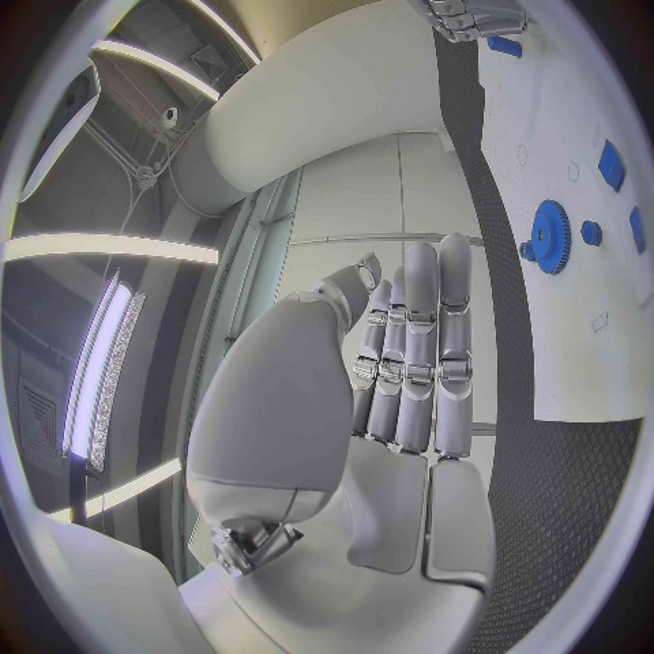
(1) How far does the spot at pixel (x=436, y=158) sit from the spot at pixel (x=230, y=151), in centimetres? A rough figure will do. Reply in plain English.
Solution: The distance of the spot at pixel (x=230, y=151) from the spot at pixel (x=436, y=158) is about 161 cm.
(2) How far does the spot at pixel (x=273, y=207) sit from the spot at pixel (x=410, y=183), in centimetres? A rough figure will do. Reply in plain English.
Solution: The distance of the spot at pixel (x=410, y=183) from the spot at pixel (x=273, y=207) is about 169 cm.
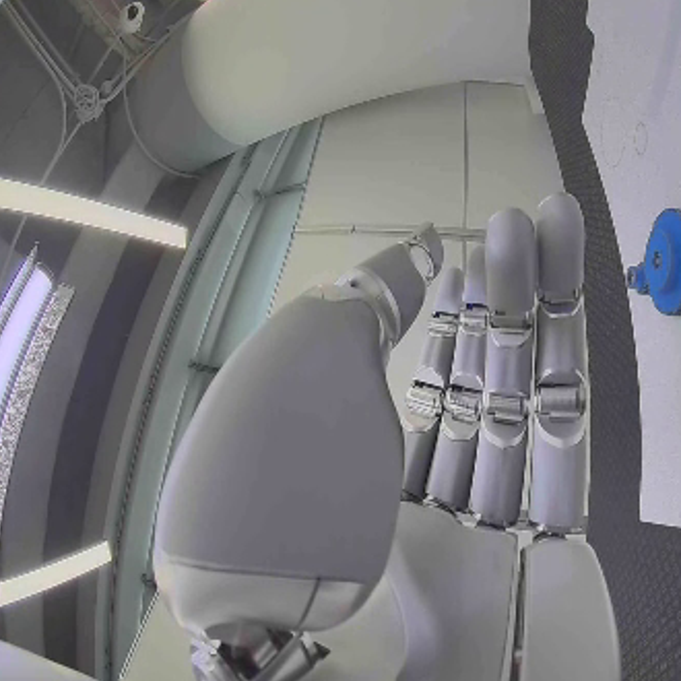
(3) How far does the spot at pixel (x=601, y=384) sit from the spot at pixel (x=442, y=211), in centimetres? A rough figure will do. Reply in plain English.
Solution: The distance of the spot at pixel (x=442, y=211) from the spot at pixel (x=601, y=384) is about 100 cm.
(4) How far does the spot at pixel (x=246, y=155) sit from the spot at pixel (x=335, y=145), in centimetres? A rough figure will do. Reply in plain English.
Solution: The distance of the spot at pixel (x=335, y=145) from the spot at pixel (x=246, y=155) is about 86 cm.
